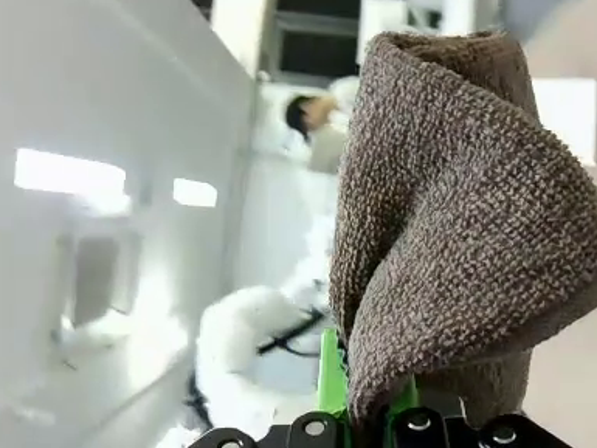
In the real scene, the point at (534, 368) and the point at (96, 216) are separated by 2.8m, point to point.
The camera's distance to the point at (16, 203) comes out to 2.3m.
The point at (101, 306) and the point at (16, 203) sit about 1.0m from each other.
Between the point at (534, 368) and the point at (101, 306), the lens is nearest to the point at (534, 368).
